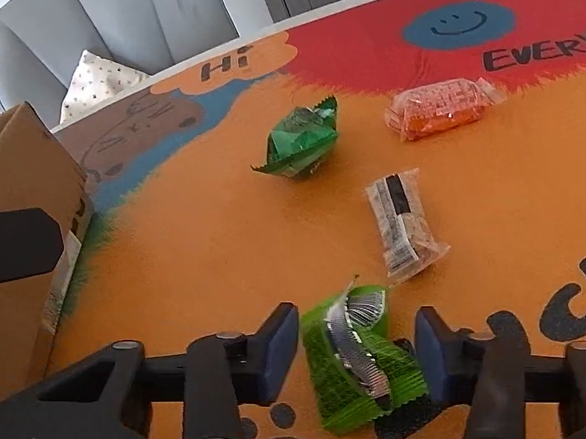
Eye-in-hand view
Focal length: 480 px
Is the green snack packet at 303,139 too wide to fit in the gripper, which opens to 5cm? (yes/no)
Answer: No
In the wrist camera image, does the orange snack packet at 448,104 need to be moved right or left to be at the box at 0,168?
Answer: Left
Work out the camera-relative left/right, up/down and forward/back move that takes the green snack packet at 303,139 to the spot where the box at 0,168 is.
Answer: Left: 17.5cm; down: 1.4cm; back: 3.5cm
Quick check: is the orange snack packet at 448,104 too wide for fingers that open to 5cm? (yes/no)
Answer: No
